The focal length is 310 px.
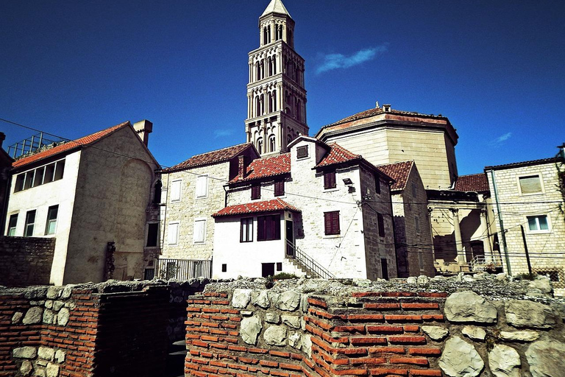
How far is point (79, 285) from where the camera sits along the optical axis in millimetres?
6656

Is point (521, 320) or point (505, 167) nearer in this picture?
point (521, 320)

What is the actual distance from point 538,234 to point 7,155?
131ft

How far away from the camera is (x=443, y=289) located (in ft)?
10.9

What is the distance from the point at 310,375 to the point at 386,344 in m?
1.05

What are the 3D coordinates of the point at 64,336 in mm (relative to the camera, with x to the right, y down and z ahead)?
(-4212, 2863, 6059)

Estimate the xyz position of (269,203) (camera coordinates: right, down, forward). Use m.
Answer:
(-0.95, 1.11, 23.08)

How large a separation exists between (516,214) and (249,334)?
26.0m

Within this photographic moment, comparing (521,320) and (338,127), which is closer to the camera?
(521,320)

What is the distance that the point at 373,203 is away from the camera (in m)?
21.9

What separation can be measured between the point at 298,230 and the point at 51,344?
17199 millimetres

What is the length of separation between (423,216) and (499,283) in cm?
2592

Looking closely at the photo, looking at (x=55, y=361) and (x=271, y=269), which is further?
(x=271, y=269)

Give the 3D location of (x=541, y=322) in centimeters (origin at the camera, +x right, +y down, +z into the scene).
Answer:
(217, 113, 263)

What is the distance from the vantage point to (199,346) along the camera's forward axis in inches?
188

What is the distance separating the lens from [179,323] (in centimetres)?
909

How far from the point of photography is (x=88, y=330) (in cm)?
573

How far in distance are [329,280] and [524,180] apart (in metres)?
24.9

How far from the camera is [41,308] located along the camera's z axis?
652 cm

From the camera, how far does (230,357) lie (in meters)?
4.42

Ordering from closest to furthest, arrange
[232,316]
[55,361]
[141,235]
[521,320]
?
[521,320], [232,316], [55,361], [141,235]

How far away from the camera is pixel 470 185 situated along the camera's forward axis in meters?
31.7

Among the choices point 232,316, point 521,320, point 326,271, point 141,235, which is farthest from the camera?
point 141,235
